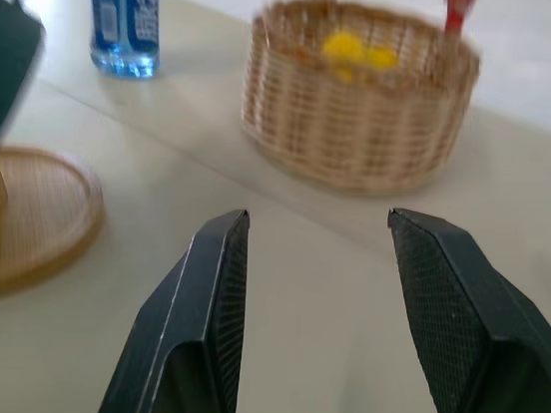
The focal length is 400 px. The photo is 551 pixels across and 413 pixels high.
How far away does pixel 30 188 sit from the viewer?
25.4 cm

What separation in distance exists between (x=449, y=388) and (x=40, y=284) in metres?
0.208

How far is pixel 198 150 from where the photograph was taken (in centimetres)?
34.5

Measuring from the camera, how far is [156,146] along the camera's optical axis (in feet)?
1.118

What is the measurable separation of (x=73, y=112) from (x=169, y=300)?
1.177ft

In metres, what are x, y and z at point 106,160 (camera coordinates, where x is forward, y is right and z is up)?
(0.312, -0.133, 0.037)

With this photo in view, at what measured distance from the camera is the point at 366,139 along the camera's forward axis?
0.285 m

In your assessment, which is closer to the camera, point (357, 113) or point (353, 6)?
point (357, 113)

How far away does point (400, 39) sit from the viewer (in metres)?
0.403

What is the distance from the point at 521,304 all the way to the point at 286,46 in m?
0.259

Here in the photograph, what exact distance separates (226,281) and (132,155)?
283 mm

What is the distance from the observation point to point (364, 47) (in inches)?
14.66

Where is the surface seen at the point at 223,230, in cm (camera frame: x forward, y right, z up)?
(7.8, -1.0, -0.5)

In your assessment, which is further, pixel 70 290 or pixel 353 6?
pixel 353 6

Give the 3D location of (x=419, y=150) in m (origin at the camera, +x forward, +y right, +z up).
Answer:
(0.296, 0.109, 0.043)

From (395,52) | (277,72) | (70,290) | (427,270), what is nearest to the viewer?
(427,270)

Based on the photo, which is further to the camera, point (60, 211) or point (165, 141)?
point (165, 141)

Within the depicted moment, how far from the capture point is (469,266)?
67 mm

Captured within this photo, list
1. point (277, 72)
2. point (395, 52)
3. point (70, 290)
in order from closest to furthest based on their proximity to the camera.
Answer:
point (70, 290)
point (277, 72)
point (395, 52)

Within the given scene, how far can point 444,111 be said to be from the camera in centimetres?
28.1

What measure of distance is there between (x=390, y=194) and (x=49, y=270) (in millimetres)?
248

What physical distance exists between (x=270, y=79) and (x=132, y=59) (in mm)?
184

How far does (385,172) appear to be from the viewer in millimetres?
302
